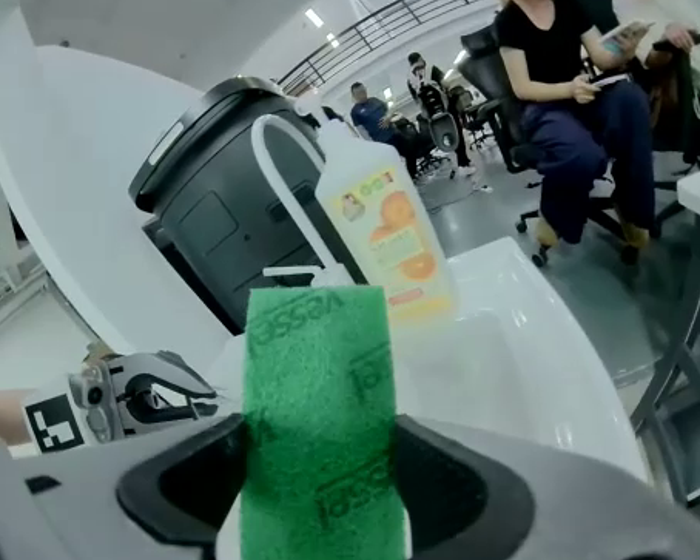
Find the black bin and give the pixel. If it isn't there, say 'can't see it'.
207,193
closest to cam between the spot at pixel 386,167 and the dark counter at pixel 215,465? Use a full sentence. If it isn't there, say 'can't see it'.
can't see it
Range to the spot at pixel 299,224? In cm, please. Round it. Use a full sentence.
Along the camera's viewing axis, the spot at pixel 299,224 is 29 cm out.
Ranking the spot at pixel 102,287 and the spot at pixel 335,371 by distance from the camera, which comes out farther? Use a full sentence.
Of the pair the spot at pixel 102,287 and the spot at pixel 335,371, the one farther out is the spot at pixel 102,287.
